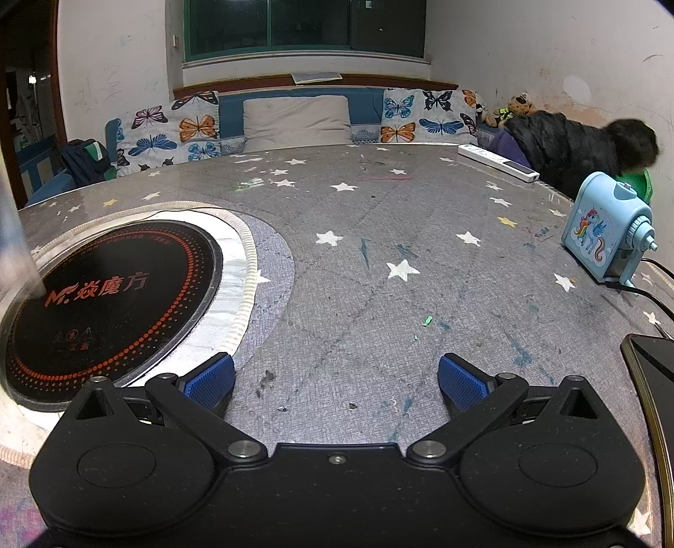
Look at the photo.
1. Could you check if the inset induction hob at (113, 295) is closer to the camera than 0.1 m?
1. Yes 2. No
2. No
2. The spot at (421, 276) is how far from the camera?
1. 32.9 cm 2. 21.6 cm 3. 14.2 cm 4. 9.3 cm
2. 21.6 cm
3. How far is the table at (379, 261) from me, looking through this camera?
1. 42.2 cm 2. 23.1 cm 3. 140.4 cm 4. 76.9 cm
2. 23.1 cm
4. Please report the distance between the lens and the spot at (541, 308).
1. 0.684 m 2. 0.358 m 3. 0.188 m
3. 0.188 m
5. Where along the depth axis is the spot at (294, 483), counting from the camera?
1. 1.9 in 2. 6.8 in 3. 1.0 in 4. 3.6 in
1. 1.9 in
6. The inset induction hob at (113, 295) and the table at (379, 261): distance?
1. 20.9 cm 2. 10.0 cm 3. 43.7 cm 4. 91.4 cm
1. 20.9 cm
